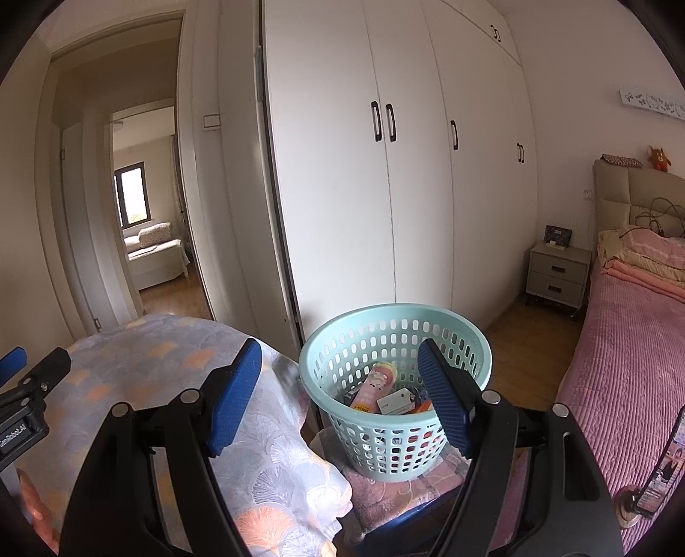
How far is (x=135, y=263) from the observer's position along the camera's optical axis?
9.177ft

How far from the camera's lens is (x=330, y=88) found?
1.831 feet

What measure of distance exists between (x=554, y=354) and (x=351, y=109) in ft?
5.142

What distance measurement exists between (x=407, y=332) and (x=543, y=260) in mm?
1637

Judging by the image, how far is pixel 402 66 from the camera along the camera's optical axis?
0.667 metres

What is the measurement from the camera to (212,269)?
1057 mm

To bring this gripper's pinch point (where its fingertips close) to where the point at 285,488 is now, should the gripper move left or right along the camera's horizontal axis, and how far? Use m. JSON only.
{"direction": "left", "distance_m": 0.052}

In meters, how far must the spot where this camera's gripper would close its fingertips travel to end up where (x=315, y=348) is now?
0.268

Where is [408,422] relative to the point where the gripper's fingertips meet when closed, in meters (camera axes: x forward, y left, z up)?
(0.099, -0.064, -0.105)

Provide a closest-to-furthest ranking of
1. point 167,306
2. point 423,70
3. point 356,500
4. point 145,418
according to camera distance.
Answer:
point 145,418 < point 356,500 < point 423,70 < point 167,306

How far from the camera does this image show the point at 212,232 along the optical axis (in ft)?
3.353

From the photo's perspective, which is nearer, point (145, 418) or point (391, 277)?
point (145, 418)

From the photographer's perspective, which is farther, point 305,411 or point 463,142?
point 463,142

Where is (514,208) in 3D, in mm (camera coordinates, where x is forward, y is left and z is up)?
(1348, -1071, 437)

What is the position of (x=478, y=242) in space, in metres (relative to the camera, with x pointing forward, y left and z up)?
(1.148, -0.659, 0.172)

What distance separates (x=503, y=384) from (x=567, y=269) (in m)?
0.973

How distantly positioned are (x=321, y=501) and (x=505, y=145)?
1687 millimetres

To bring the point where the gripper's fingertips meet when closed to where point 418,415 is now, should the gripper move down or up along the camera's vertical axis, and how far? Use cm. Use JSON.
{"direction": "down", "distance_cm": 10.2}

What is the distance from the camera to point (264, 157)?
553mm

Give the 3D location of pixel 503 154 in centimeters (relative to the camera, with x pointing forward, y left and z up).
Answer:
(116.0, -90.0, 68.9)

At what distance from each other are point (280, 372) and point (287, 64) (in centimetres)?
65.6

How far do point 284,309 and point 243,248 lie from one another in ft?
1.442

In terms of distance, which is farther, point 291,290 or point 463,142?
point 463,142

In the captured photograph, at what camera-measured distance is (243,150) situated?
0.693 meters

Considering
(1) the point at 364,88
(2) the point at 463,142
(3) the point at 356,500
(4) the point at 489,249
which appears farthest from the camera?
(4) the point at 489,249

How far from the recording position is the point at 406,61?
0.674m

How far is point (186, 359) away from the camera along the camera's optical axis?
1.090ft
